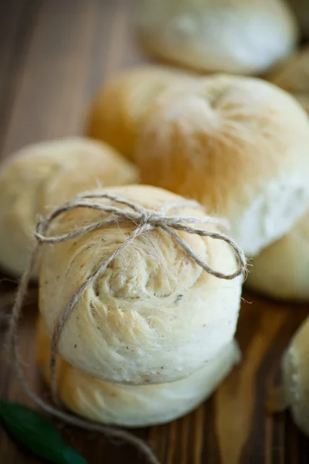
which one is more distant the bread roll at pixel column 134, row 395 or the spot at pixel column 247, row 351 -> The spot at pixel column 247, row 351 is deeper.
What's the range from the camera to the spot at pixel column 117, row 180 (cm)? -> Roughly 37.9 cm.
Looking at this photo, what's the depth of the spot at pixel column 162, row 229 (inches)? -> That's 11.2 in.
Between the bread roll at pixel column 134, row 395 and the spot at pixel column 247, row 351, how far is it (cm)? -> The distance is about 6.9 cm.
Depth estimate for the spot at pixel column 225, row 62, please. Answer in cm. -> About 41.5 cm.
